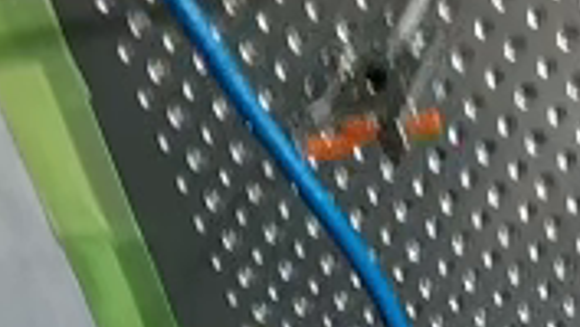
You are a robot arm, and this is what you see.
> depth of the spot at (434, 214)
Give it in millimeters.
408 mm, roughly.
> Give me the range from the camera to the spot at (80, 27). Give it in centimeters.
I'd estimate 41 cm.
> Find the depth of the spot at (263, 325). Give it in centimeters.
About 46 cm.
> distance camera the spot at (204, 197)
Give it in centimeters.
That's 43 cm.
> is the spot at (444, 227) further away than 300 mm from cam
yes
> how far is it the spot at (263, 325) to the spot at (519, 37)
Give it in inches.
Roughly 7 in.
